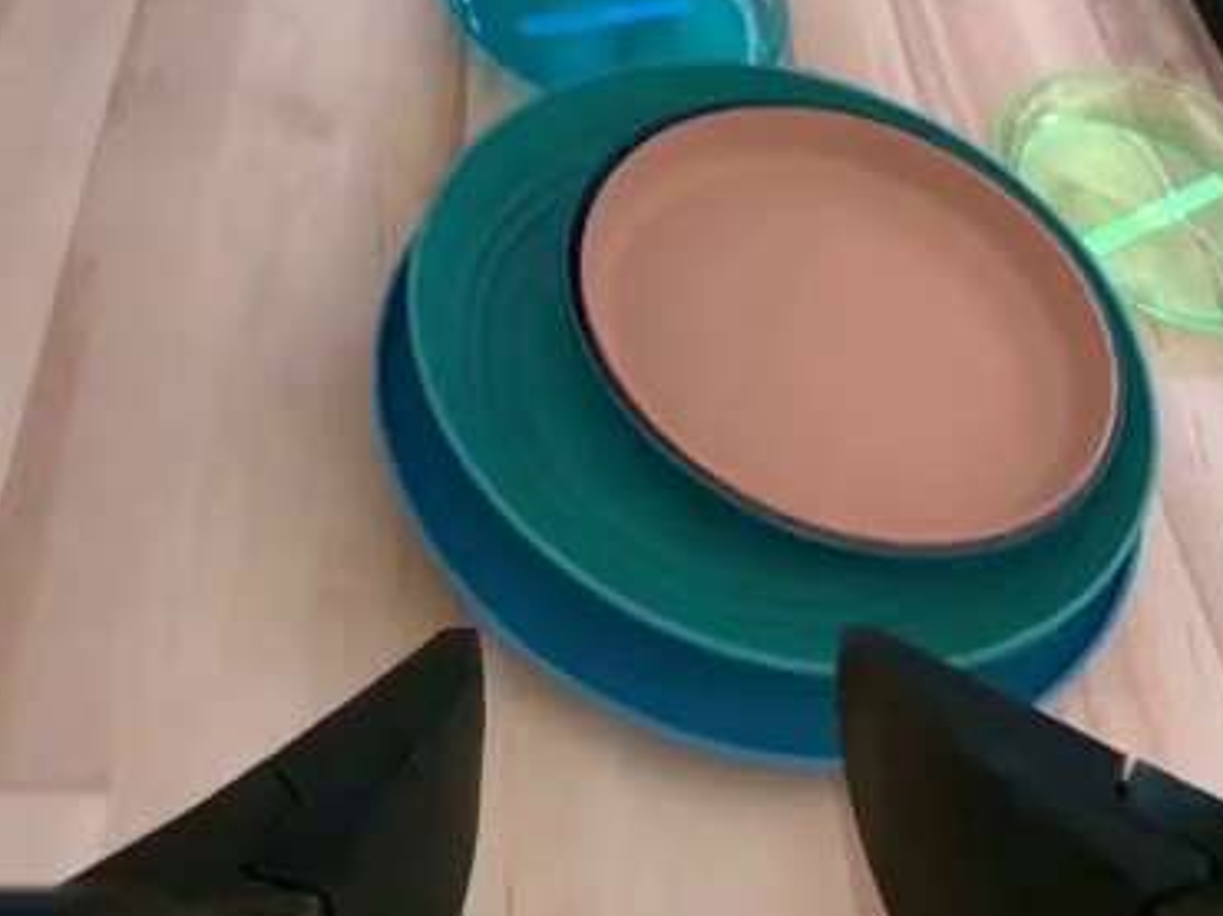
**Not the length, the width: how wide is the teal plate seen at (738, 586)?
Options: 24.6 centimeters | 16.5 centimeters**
24.6 centimeters

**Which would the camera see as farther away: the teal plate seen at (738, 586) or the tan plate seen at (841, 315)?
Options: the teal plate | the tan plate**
the tan plate

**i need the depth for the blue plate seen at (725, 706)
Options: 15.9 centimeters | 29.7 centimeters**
29.7 centimeters

